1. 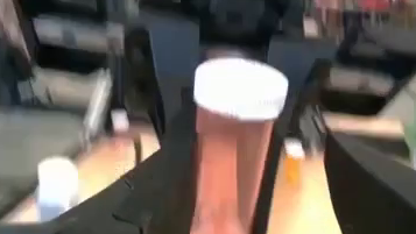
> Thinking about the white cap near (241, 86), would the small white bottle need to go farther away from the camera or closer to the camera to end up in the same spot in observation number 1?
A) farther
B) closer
B
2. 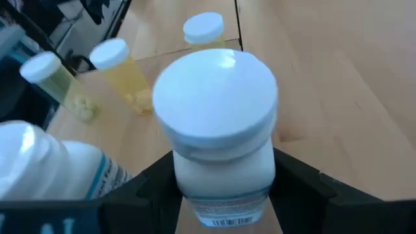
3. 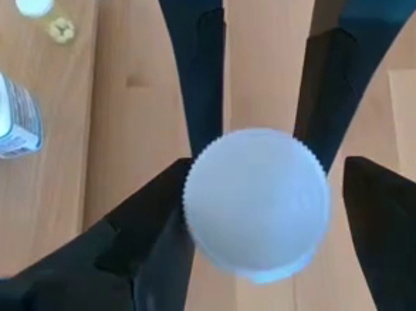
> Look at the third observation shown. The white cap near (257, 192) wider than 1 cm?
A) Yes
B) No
A
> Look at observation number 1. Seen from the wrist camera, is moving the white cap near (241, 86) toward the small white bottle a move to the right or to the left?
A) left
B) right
A
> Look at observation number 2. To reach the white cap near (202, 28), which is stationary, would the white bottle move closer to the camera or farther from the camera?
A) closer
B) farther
B
